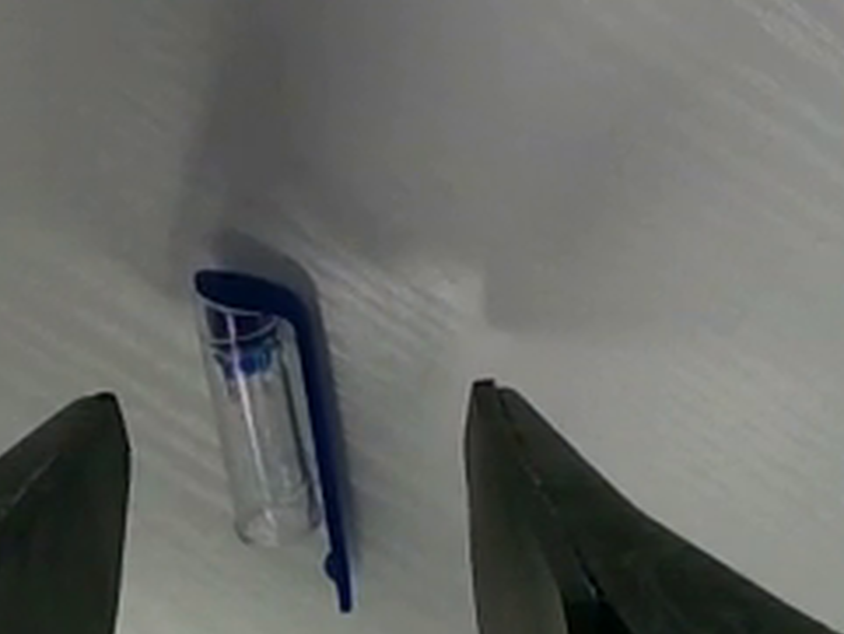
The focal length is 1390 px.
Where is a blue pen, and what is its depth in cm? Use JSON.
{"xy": [260, 341], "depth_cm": 16.5}
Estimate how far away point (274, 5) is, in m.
0.15
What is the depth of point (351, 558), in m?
0.18
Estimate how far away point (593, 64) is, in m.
0.15
